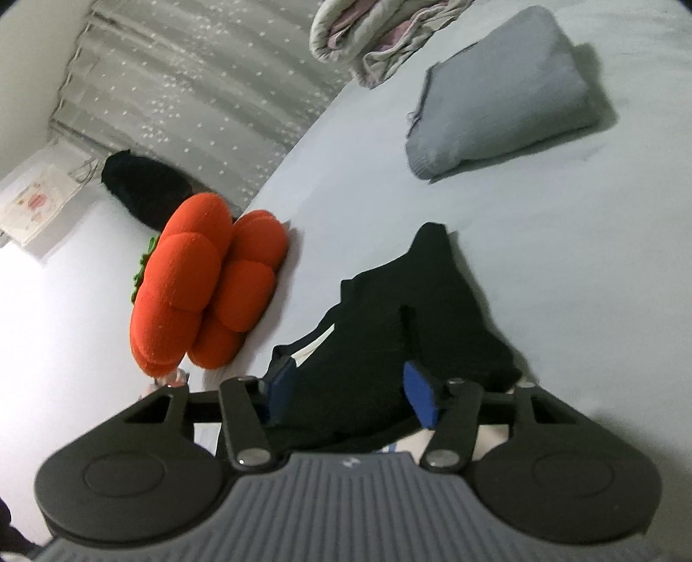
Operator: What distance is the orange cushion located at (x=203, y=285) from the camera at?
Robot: approx. 0.460 m
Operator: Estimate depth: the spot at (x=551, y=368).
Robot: approx. 0.138 m
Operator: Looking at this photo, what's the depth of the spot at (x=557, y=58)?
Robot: approx. 0.155 m
